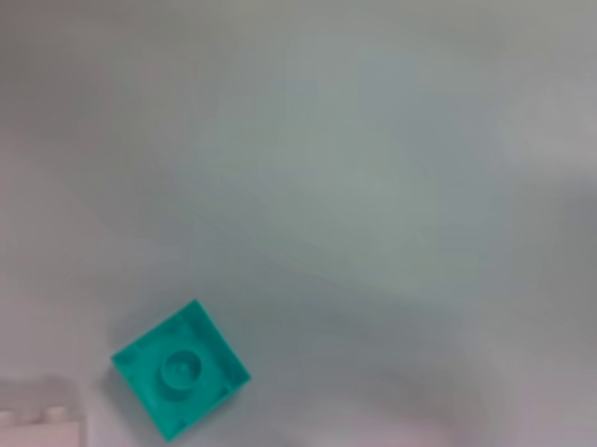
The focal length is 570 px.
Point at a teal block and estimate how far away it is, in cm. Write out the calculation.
Pixel: (181, 368)
Endpoints: (140, 399), (224, 341)
Size in the image = sqrt((224 - 140)^2 + (399 - 341)^2) = 102 px
Physical size ≈ 3.1 cm
Depth = focal length * physical size / size in the image = 570 * 3.1 / 102 = 17.3 cm
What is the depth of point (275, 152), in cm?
21.3
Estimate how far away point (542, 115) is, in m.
0.237
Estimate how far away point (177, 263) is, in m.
0.197
